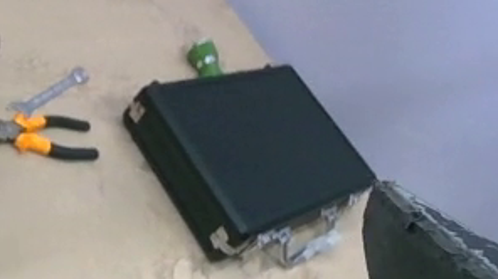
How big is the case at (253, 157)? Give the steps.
Real size ≈ 20.7 cm
Edge pixels: (203, 78), (296, 226)
Apparent size = sqrt((296 - 203)^2 + (226 - 78)^2) = 175 px
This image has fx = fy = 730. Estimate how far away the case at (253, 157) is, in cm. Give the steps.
Depth = focal length * real size / apparent size = 730 * 20.7 / 175 = 86.3 cm
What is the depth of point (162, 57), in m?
0.979
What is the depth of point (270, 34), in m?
1.173
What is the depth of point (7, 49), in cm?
82.5
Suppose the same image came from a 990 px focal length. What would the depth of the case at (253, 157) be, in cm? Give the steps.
Depth = focal length * real size / apparent size = 990 * 20.7 / 175 = 117.1 cm
